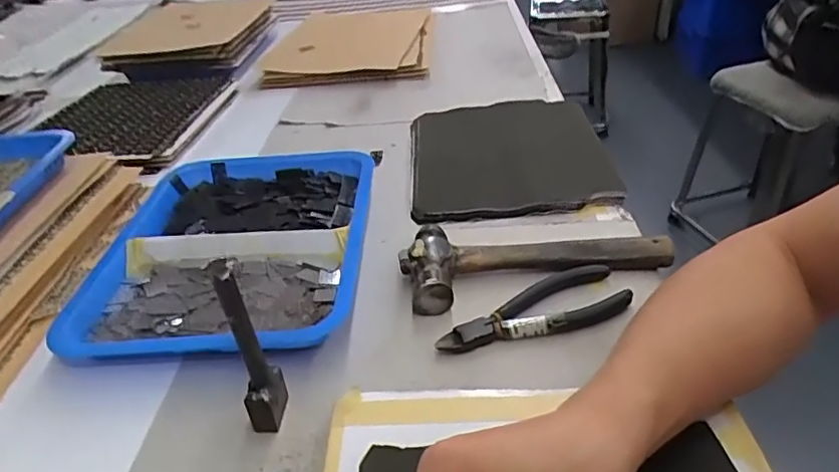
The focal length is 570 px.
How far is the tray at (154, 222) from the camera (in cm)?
50.4
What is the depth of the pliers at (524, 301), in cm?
42.6
